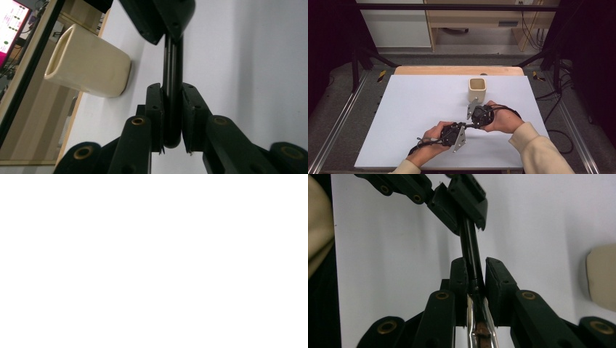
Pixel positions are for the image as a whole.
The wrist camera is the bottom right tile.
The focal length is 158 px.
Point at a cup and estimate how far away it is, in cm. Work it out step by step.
Location: (603, 275)
Endpoints: (600, 246), (600, 306)
Size in pixels = 306 − 246 = 60 px
Actual size ≈ 7.2 cm
Depth = focal length × actual size ÷ size in pixels = 158 × 7.2 ÷ 60 = 19.0 cm
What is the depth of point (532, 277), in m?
0.199
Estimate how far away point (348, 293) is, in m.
0.174
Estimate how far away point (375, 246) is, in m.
0.179
